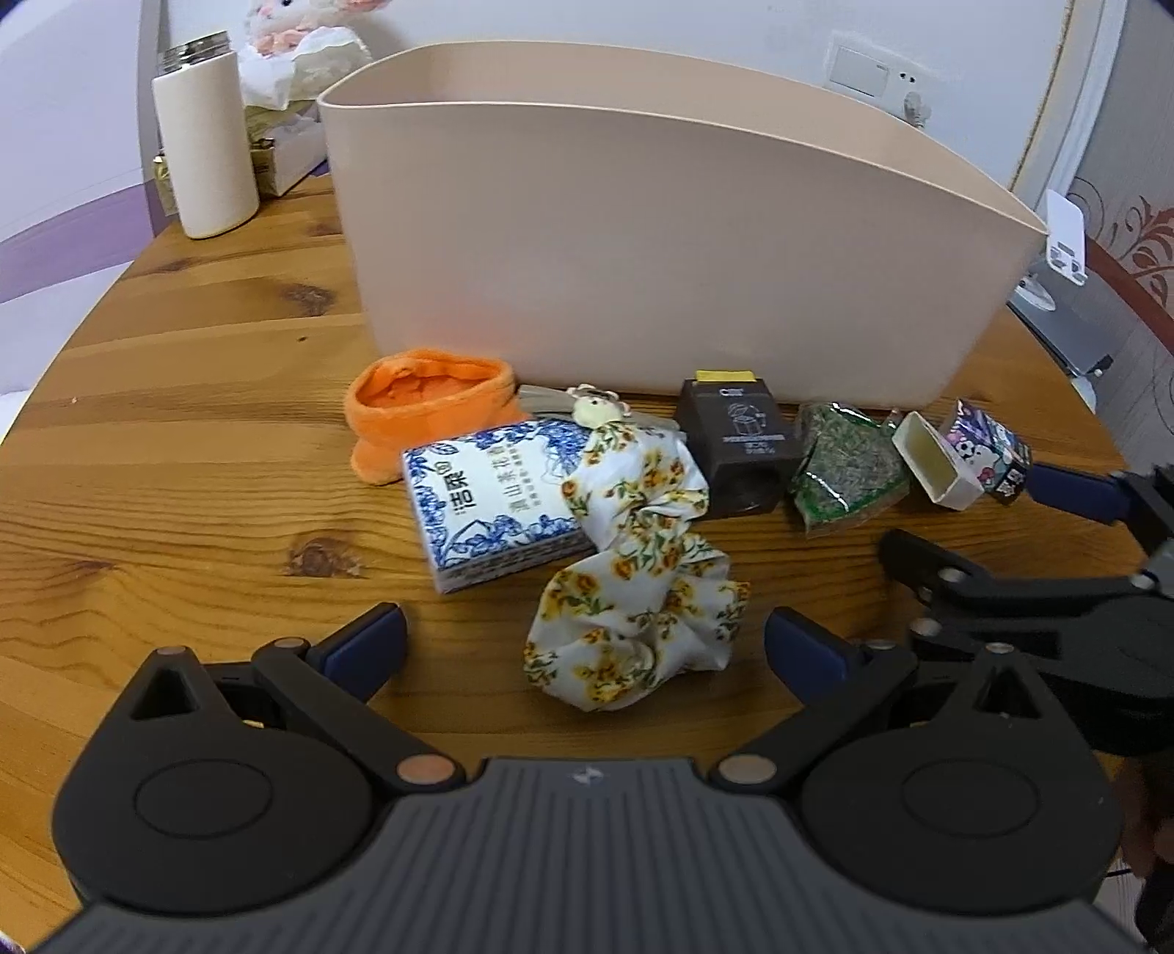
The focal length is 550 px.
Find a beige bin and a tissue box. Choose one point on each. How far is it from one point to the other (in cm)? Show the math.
Beige bin: at (609, 216), depth: about 15.2 cm
Tissue box: at (486, 492), depth: about 16.2 cm
Gap in the image plane: about 9.1 cm
Depth gap = 16.2 - 15.2 = 1.0 cm
Straight-line distance = sqrt(gap in the image plane^2 + depth gap^2) = sqrt(9.1^2 + 1.0^2) = 9.2 cm
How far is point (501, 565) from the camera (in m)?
0.162
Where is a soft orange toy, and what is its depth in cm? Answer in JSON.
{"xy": [401, 382], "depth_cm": 19.4}
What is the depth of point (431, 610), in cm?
16.0
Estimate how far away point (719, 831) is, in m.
0.048
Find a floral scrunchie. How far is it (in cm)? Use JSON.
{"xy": [654, 607], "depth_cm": 14.1}
